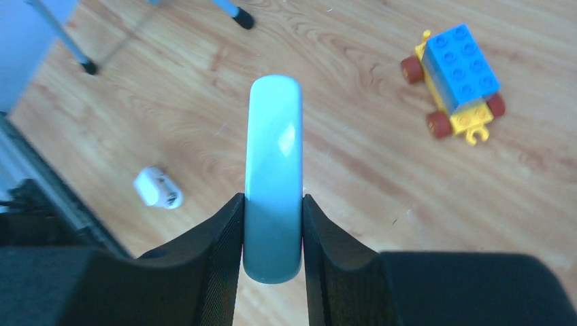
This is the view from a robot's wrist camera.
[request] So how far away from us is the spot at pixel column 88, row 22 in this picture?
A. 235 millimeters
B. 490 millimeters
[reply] B
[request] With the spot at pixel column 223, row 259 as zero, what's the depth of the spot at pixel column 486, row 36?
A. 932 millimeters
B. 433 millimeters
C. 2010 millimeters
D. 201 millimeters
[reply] D
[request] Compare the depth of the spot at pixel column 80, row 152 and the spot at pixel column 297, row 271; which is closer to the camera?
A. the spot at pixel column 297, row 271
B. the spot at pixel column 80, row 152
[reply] A
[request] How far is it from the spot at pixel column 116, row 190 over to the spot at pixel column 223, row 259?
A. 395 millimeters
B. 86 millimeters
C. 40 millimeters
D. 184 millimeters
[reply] A
